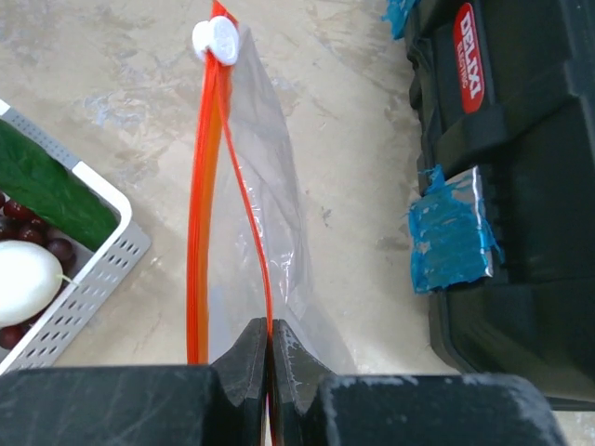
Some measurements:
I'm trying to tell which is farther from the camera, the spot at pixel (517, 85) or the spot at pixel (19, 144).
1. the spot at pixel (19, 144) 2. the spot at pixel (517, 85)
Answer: 1. the spot at pixel (19, 144)
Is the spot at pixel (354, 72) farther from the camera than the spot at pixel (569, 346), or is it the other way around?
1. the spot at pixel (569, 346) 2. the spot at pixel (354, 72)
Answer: 2. the spot at pixel (354, 72)
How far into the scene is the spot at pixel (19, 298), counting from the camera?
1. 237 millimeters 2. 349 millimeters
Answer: 1. 237 millimeters
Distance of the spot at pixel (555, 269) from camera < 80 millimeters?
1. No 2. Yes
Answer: 1. No
